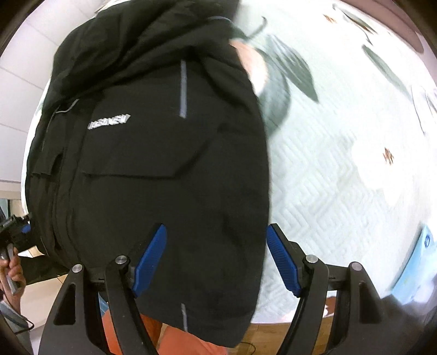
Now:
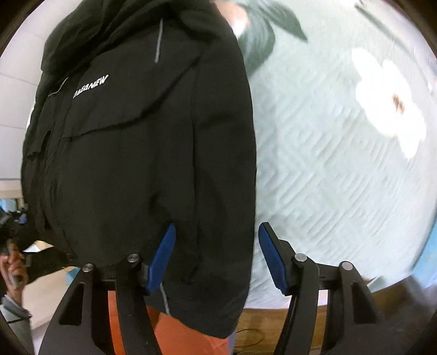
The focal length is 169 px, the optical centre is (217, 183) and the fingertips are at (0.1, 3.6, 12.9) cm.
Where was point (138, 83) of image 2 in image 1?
[166, 136]
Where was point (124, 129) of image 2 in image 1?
[151, 180]
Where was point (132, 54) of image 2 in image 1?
[155, 97]
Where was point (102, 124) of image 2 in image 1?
[126, 171]
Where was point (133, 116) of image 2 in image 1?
[161, 173]
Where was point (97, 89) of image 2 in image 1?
[117, 128]
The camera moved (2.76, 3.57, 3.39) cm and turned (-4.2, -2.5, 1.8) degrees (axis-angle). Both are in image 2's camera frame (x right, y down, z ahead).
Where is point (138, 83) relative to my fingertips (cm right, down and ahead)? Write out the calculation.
Match in image 1: (166, 136)
Lens distortion: too large to triangulate
Depth: about 13.5 cm
Right of the camera: about -7.9 cm
Down from the camera: about -10.1 cm
From the fingertips = (right, down, depth) - fingertips = (-7.9, -10.1, 13.5) - (0.1, 3.6, 12.9) = (-8.0, -13.7, 0.6) cm
Is that point where the fingertips would close? no
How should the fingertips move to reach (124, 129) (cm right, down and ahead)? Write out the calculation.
Match in image 1: (151, 180)
Lens distortion: too large to triangulate
Depth: about 14.0 cm
Right of the camera: about -9.0 cm
Down from the camera: about -5.2 cm
From the fingertips = (right, down, depth) - fingertips = (-9.0, -5.2, 14.0) - (0.1, 3.6, 12.9) = (-9.1, -8.8, 1.1) cm
Is that point where the fingertips would close? no
